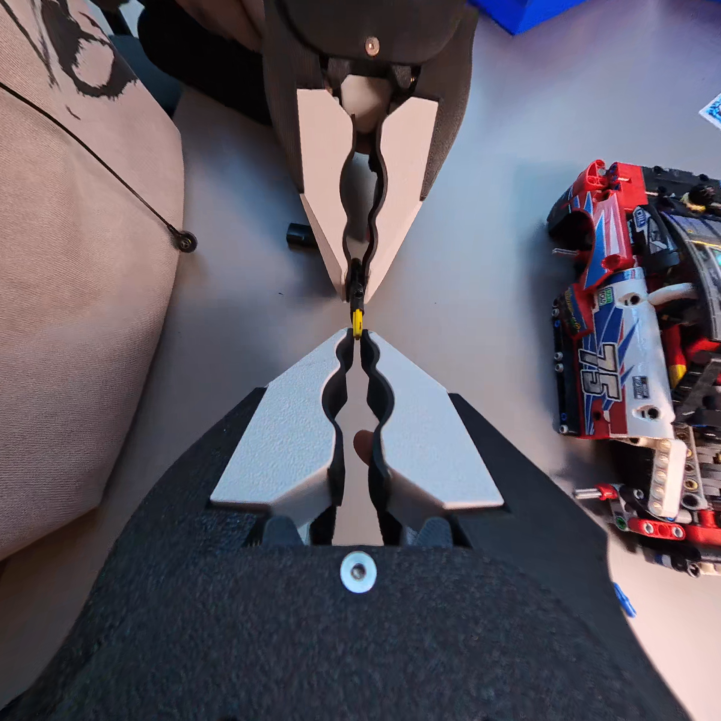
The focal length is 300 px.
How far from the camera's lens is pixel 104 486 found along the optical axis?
0.525 feet

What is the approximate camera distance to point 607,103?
0.928 ft

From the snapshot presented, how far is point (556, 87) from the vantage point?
0.282m

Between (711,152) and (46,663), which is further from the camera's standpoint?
(711,152)

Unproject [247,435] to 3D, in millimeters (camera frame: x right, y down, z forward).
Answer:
(-30, 20, 79)

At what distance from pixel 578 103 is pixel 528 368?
26.9 centimetres

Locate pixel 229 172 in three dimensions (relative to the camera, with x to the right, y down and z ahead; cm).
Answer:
(-9.7, -13.9, 22.3)

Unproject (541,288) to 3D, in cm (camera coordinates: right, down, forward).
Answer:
(13.2, -5.3, 22.1)

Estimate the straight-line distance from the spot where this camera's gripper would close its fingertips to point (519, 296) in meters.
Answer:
0.136

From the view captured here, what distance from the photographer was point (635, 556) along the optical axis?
17.6 centimetres

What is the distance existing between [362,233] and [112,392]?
0.182 meters

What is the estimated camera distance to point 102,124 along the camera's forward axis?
0.556ft

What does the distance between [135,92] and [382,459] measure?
270 millimetres

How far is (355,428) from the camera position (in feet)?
0.597

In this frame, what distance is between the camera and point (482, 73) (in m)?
0.278

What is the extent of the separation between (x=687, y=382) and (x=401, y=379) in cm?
15.5

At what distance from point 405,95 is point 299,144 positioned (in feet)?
0.185

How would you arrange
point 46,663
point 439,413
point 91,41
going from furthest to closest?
point 91,41 > point 46,663 > point 439,413

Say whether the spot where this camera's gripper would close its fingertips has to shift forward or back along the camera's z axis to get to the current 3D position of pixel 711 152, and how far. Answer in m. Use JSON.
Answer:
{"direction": "forward", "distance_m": 0.125}

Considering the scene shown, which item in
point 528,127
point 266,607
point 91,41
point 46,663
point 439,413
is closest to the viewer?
point 266,607

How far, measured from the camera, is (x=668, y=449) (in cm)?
15.2

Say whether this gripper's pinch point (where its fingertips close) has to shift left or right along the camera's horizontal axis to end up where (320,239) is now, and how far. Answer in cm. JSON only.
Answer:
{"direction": "left", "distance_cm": 2.2}

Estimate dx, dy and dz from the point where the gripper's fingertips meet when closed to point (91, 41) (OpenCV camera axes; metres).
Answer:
(-0.153, -0.167, 0.019)

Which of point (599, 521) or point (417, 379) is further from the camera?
point (599, 521)

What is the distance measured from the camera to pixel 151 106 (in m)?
0.198

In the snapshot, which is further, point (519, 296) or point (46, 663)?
point (519, 296)

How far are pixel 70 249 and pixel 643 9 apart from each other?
0.587m
